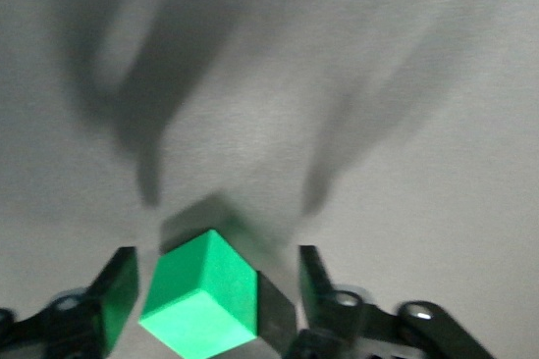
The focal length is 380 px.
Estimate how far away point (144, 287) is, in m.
0.201
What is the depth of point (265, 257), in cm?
18.6
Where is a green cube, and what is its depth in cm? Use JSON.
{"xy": [201, 303], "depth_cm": 14.7}
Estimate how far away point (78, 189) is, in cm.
17.2
